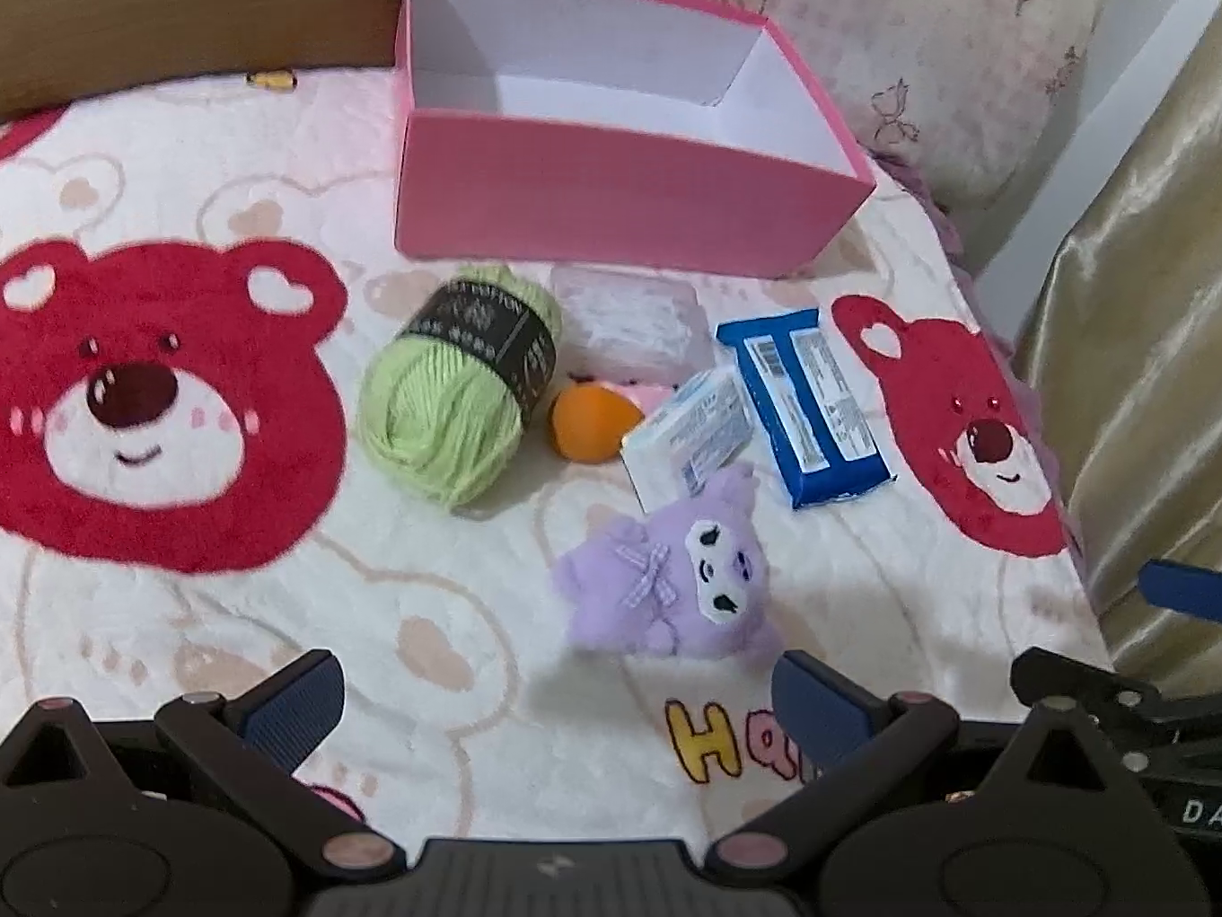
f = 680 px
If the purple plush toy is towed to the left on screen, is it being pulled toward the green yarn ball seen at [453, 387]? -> yes
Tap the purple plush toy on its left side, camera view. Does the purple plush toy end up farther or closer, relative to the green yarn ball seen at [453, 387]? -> farther
